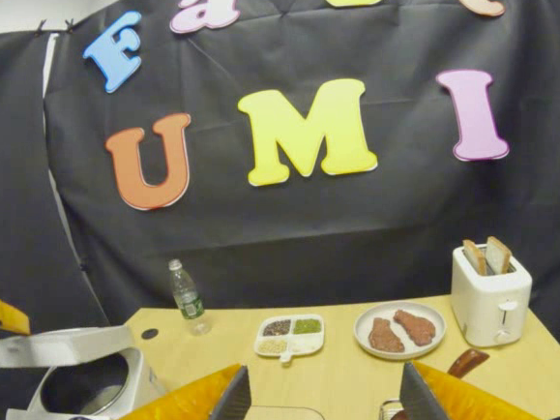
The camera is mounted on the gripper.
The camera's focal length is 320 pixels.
Who is nearer to the camera, the white toaster seen at [491, 301] or the spot at pixel [190, 366]? Reply in plain English. The white toaster seen at [491, 301] and the spot at pixel [190, 366] differ in depth, and the closer of them is the white toaster seen at [491, 301].
How far is the spot at pixel [190, 366] located from the white toaster seen at [491, 301]? Round it. Reply in plain English. Straight-line distance, the spot at pixel [190, 366] to the white toaster seen at [491, 301]: 63 centimeters.
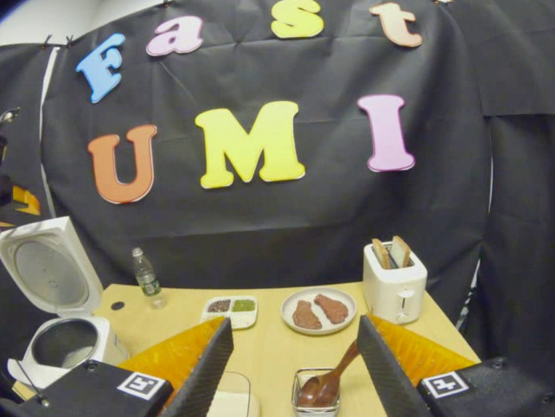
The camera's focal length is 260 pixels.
Who is nearer to the camera, the spot at pixel [78, 253] or the spot at pixel [373, 107]? Reply in plain English. The spot at pixel [78, 253] and the spot at pixel [373, 107] differ in depth, and the closer of them is the spot at pixel [78, 253].
How far is the spot at pixel [358, 297] located from the spot at pixel [235, 300]? Round it. Reply in plain English. Straight-line distance, the spot at pixel [358, 297] to the spot at pixel [235, 300]: 36 centimeters.
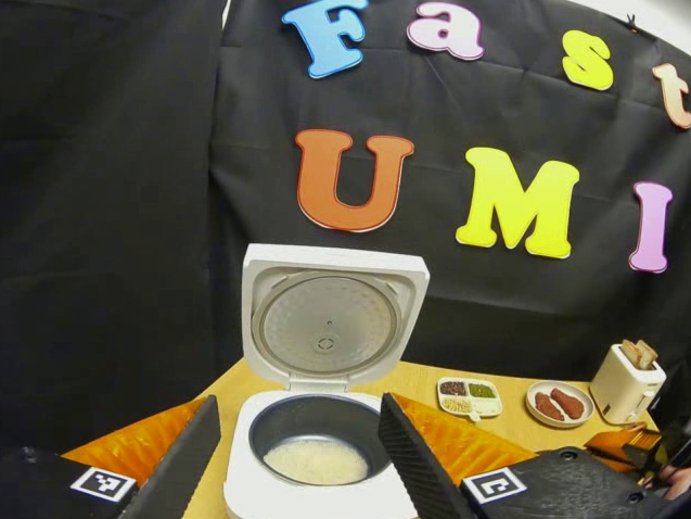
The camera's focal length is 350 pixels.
How far is the spot at pixel [87, 157] located from the spot at pixel [273, 104]? Round it. Reply in plain English. Straight-line distance, the spot at pixel [87, 157] to the spot at pixel [273, 104]: 54 centimeters.
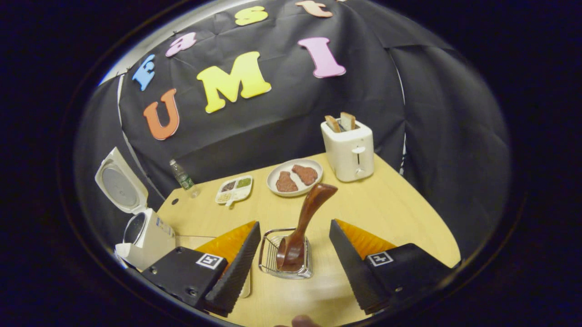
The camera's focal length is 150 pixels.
How far is the small bottle seen at [183, 177] located from the white toaster seen at [349, 147]? Round it. Reply in plain English. Straight-line distance, the small bottle seen at [183, 177] to the white toaster seen at [349, 147]: 65 centimeters.
